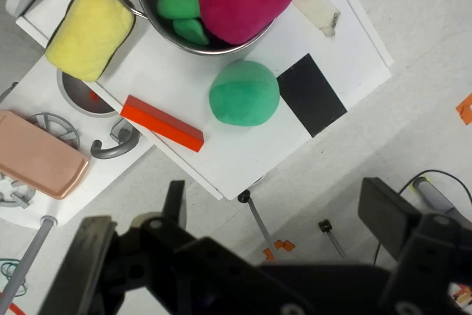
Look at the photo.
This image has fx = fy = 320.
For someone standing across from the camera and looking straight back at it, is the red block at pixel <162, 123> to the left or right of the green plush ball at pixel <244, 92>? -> right
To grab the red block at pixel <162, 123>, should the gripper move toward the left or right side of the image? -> left
